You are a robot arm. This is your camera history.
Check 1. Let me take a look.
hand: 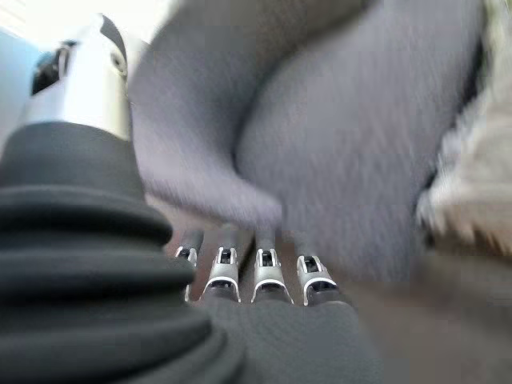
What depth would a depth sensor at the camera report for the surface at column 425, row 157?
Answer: 37.3 centimeters
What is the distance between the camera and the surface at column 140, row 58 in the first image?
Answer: 79.8 centimeters
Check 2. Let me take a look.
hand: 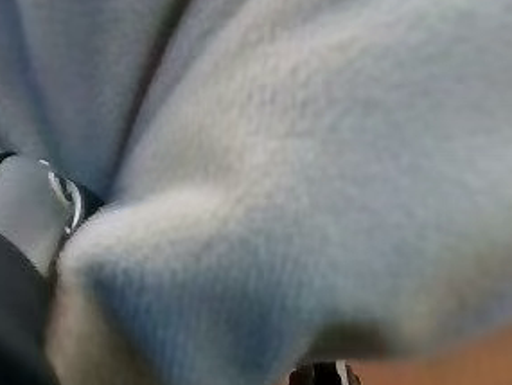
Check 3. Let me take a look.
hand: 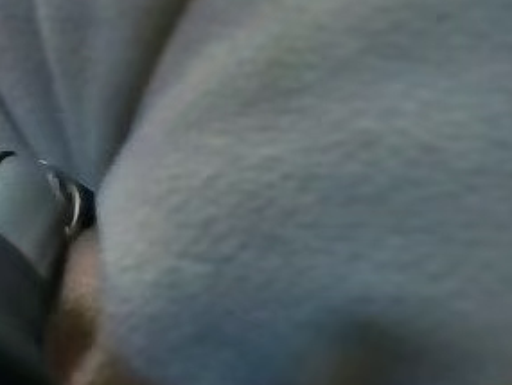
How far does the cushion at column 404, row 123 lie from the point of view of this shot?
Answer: 6.4 centimeters
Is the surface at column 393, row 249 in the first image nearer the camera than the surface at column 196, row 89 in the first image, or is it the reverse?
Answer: the surface at column 393, row 249 in the first image
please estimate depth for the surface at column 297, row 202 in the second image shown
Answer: 6.1 centimeters
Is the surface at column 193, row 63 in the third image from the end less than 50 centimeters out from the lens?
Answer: no
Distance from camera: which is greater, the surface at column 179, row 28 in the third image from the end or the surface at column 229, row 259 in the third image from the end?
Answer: the surface at column 179, row 28 in the third image from the end
